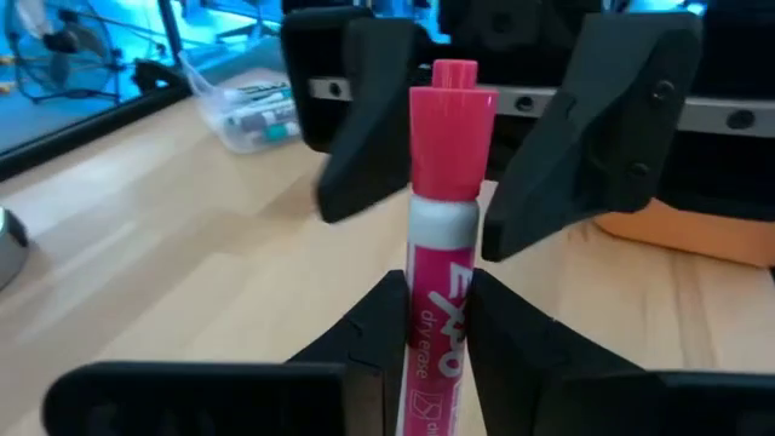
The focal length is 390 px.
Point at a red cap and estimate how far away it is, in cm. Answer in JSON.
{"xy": [451, 107], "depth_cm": 7.8}
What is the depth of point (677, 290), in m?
0.348
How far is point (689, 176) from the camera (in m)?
0.134
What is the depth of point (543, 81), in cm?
13.8
